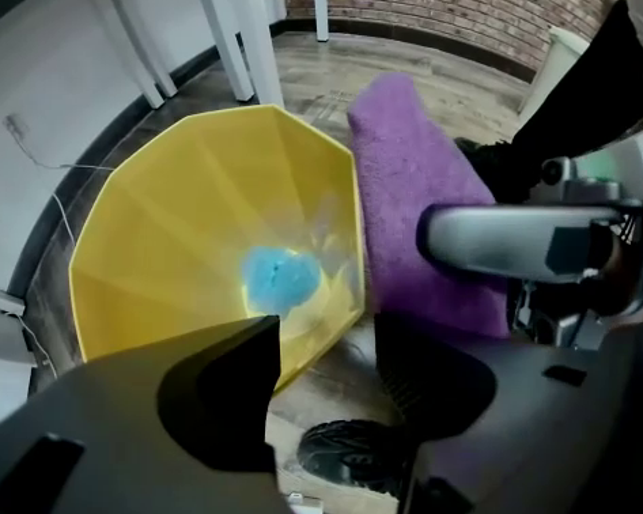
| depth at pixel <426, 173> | 3 in. |
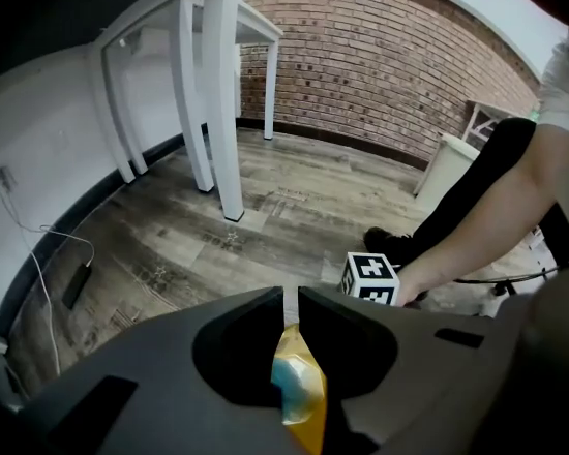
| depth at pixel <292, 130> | 46 in. |
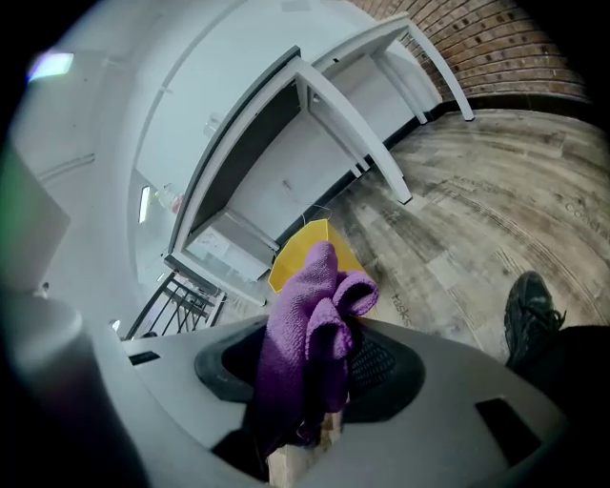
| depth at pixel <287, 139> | 40 in. |
